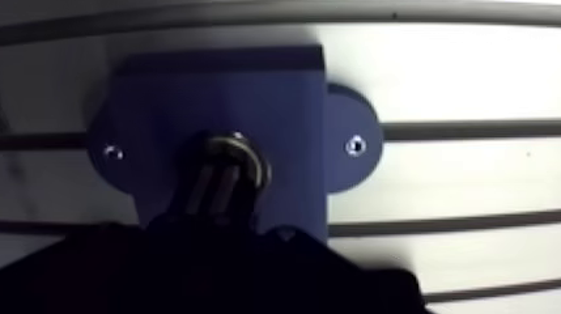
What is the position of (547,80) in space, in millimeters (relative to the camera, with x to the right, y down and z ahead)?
(109, -31, 182)

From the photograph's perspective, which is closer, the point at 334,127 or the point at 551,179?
the point at 334,127

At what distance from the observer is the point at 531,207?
0.215 meters

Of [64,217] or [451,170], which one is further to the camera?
[64,217]

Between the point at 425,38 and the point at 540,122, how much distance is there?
0.070 meters

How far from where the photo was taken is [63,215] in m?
0.226

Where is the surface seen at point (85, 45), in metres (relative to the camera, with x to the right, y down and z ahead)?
(-0.077, -0.043, 0.182)

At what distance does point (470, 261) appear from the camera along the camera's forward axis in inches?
9.20

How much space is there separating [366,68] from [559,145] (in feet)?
0.316

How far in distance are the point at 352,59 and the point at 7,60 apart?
0.467ft

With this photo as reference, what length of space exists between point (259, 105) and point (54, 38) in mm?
91

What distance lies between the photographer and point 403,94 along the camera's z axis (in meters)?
0.189

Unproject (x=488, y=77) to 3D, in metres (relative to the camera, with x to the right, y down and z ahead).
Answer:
(0.081, -0.031, 0.183)

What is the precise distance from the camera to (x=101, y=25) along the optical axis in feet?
0.602

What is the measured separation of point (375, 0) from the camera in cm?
17.5

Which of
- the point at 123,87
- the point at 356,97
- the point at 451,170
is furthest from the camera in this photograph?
the point at 451,170

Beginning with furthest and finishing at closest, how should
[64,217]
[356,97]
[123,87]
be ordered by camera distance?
[64,217]
[356,97]
[123,87]

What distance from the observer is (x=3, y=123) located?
0.201 m

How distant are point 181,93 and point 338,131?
6.0 centimetres

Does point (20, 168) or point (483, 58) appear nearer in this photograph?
point (483, 58)

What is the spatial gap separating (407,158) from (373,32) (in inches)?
2.24

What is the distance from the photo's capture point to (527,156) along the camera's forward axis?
0.659ft

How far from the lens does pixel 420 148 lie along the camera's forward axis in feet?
0.659
